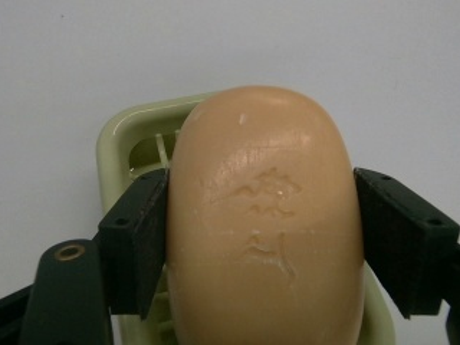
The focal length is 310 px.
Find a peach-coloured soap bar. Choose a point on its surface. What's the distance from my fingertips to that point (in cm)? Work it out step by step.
Where the fingertips would meet: pixel (257, 190), depth ~ 11.2 cm
Peach-coloured soap bar: pixel (265, 259), depth ~ 7.2 cm
Forward = object depth - fingertip depth = 7.2 - 11.2 = -4.0 cm
Right of the fingertips ~ -0.2 cm
Down from the fingertips ~ 1.4 cm
Straight-line distance = sqrt(forward**2 + right**2 + down**2) = sqrt((-4.0)**2 + (-0.2)**2 + 1.4**2) = 4.2 cm
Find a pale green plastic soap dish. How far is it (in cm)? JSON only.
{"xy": [135, 141], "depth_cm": 13.1}
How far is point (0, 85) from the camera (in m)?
0.166
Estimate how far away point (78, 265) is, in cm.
6.2
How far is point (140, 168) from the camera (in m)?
0.144
